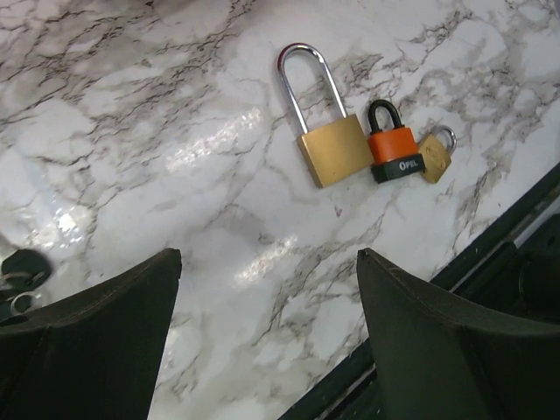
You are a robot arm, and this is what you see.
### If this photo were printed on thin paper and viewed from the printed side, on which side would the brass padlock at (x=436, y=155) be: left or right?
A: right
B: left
A

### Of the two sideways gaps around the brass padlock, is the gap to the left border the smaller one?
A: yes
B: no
B

